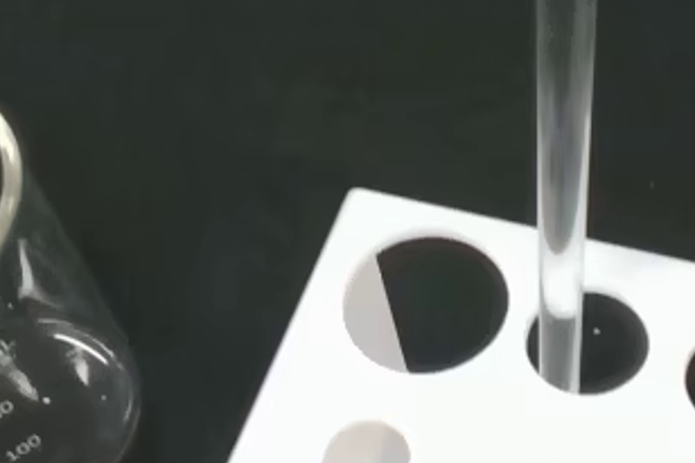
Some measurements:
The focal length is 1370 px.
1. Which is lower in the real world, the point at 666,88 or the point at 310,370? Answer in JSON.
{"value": "point at 666,88"}
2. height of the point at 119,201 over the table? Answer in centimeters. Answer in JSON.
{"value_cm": 0.0}
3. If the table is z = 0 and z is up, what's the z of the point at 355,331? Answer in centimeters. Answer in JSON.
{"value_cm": 8.2}
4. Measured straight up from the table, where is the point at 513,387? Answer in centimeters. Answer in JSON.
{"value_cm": 8.7}
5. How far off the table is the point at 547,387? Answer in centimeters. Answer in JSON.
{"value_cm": 8.8}
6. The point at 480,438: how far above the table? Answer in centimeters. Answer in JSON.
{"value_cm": 8.7}
